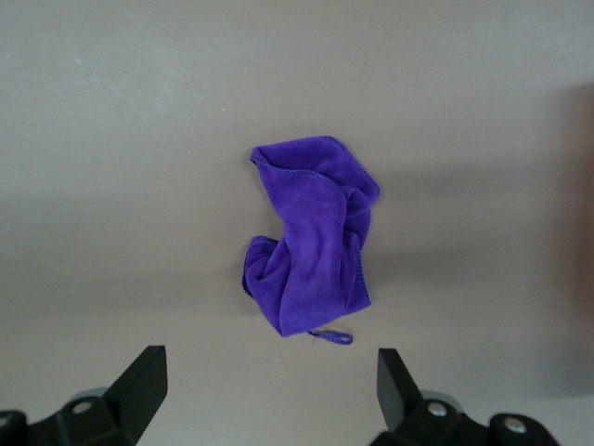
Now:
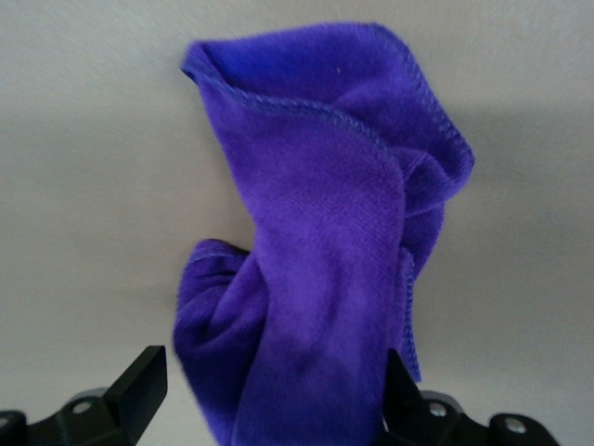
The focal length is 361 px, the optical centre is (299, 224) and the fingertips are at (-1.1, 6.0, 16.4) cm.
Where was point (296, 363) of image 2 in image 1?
[306, 277]
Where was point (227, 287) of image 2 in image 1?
[270, 256]
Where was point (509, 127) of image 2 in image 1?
[395, 174]
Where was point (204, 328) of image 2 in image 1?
[261, 274]
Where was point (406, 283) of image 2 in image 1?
[355, 249]
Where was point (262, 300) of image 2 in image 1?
[288, 260]
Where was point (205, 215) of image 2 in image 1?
[256, 224]
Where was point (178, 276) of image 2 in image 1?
[244, 255]
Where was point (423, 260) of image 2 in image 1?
[363, 239]
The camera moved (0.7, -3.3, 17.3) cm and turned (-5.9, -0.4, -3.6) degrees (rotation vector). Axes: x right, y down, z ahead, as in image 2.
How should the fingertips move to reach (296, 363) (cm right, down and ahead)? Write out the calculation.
In image 1: (306, 277)
Lens distortion: small
Corrected for the turn = (306, 277) rotated by (5.9, 0.4, 3.6) degrees = (306, 240)
Shift in y = 240 - 363 = -123 px
Pixels from centre = 240 - 224 = 16 px
Depth = (focal length × move down - pixels from centre × move ahead) / shift = (361 × (-3.3) - 16 × 17.3) / (-123) = (-1191.3 - 276.8) / (-123) = -1468.1 / (-123) = 11.9 cm
Right of the camera = (x - centre x) × depth / focal length = (296 - 299) × 11.9 / 361 = -0.1 cm
Down from the camera = (y - centre y) × depth / focal length = (363 - 224) × 11.9 / 361 = 4.6 cm
Offset = (right, down, depth) - fingertips = (-0.1, 4.6, 11.9) - (-1.1, 6.0, 16.4) = (1.0, -1.4, -4.5) cm
Would closing now pinch that exact spot? no
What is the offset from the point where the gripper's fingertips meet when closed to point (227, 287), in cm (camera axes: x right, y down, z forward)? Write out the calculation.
In image 1: (270, 256)
Lens distortion: small
Corrected for the turn = (270, 256) rotated by (5.9, 0.4, 3.6) degrees = (272, 217)
Shift in y = 217 - 287 = -70 px
Pixels from centre = 217 - 224 = -7 px
Depth = (focal length × move down - pixels from centre × move ahead) / shift = (361 × (-3.3) - (-7) × 17.3) / (-70) = (-1191.3 - (-121.1)) / (-70) = -1070.2 / (-70) = 15.3 cm
Right of the camera = (x - centre x) × depth / focal length = (227 - 299) × 15.3 / 361 = -3.1 cm
Down from the camera = (y - centre y) × depth / focal length = (287 - 224) × 15.3 / 361 = 2.7 cm
Offset = (right, down, depth) - fingertips = (-3.1, 2.7, 15.3) - (-1.1, 6.0, 16.4) = (-2.0, -3.3, -1.1) cm
Would closing now pinch that exact spot? no
